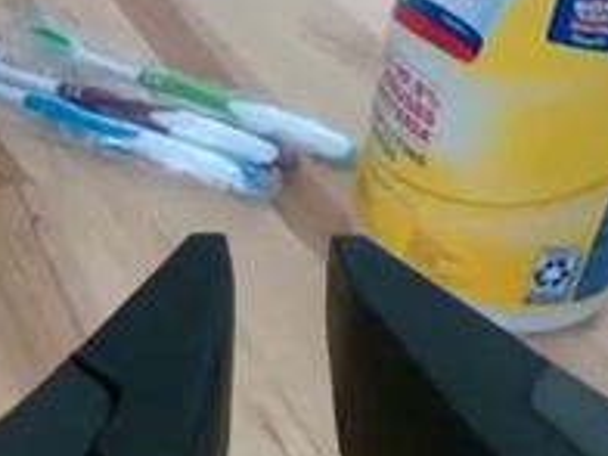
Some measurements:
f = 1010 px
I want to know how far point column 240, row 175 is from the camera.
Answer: Around 429 millimeters
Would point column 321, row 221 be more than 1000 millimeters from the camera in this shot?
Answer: No
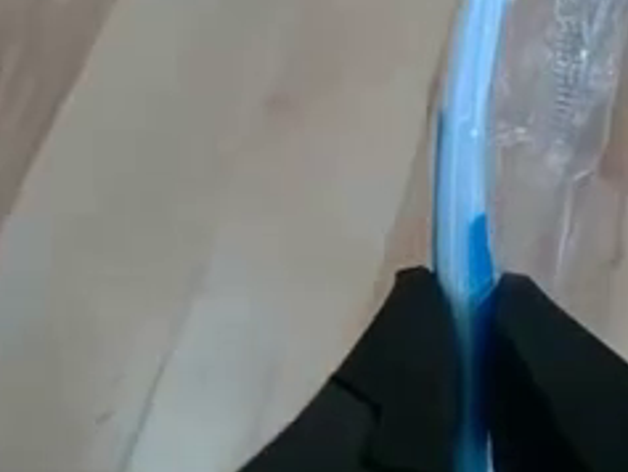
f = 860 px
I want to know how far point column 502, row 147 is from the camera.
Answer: Around 253 millimeters
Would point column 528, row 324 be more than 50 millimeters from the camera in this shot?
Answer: Yes
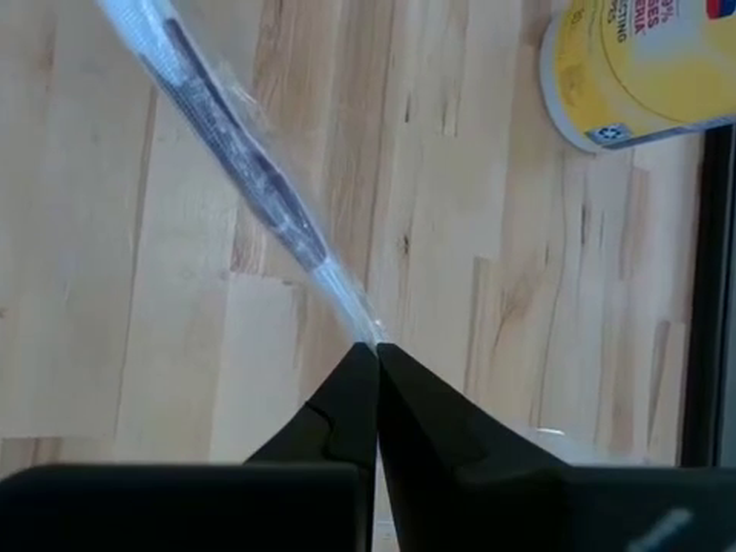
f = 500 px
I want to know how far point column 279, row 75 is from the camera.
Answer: Around 254 millimeters
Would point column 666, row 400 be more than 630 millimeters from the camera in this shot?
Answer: No
